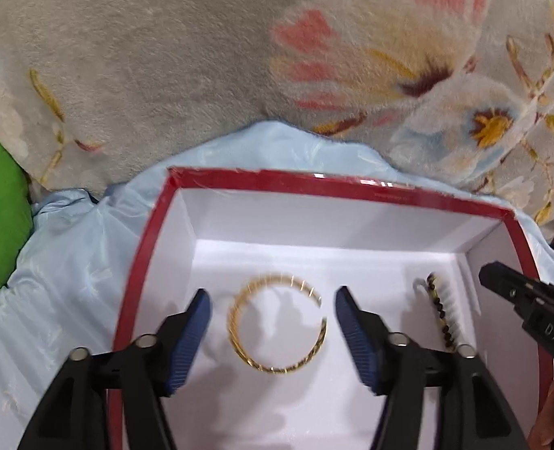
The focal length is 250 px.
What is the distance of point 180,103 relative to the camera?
0.623 ft

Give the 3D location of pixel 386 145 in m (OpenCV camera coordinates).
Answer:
(0.120, -0.088, 0.247)

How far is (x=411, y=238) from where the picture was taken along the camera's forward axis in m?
0.22

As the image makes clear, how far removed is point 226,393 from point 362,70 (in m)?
0.27

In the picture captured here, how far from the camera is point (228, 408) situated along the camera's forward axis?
146 millimetres

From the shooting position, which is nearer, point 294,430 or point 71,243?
point 294,430

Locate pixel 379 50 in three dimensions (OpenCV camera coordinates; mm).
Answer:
(80, -135, 148)

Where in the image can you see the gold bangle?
(277, 323)

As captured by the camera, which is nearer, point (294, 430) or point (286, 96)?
point (294, 430)

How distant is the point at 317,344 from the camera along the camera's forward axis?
18.2 cm

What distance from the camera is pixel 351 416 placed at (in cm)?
14.7

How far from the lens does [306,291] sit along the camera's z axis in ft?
0.68

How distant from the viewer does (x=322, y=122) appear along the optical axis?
0.22m

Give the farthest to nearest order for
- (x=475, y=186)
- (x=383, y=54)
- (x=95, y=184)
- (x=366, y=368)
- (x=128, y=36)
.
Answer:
(x=475, y=186), (x=95, y=184), (x=383, y=54), (x=128, y=36), (x=366, y=368)

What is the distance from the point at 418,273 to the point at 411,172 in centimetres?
13.0

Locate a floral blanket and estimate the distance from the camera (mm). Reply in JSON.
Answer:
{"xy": [129, 64], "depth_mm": 143}

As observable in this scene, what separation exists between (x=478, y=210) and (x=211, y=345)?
0.862ft

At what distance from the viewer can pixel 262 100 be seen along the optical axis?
7.70 inches

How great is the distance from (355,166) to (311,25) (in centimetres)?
14.4
